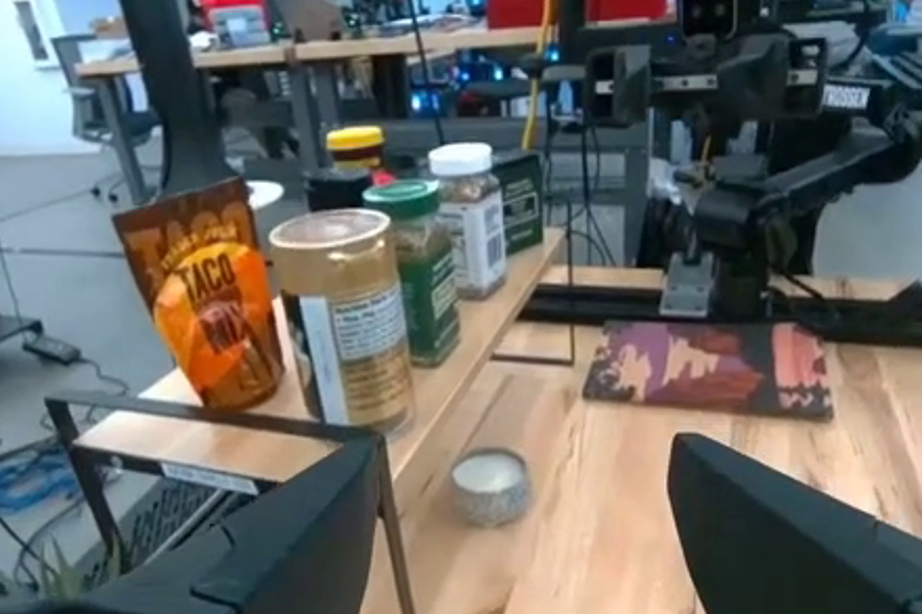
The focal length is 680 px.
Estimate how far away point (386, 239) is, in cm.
31.7
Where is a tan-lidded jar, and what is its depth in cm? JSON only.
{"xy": [340, 315], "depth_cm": 31.2}
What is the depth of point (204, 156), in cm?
188.9
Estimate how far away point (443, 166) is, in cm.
46.4
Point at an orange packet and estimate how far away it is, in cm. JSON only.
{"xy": [210, 304], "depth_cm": 37.9}
